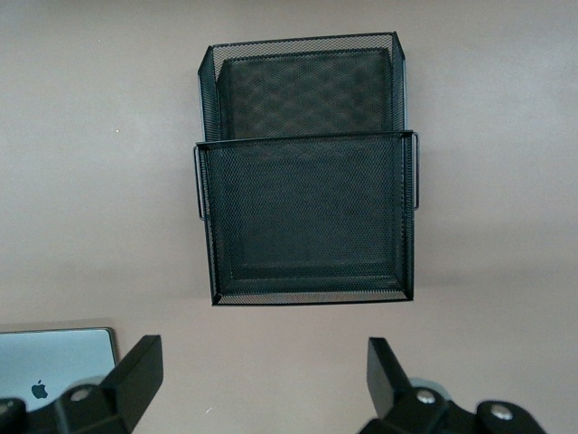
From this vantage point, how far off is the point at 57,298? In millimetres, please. 616 mm
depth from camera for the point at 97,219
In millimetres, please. 588 mm
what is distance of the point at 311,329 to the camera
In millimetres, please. 590 mm
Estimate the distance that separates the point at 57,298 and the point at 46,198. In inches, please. 7.1 in
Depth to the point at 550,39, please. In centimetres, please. 49.5 cm
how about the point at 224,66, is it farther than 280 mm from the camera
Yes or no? yes
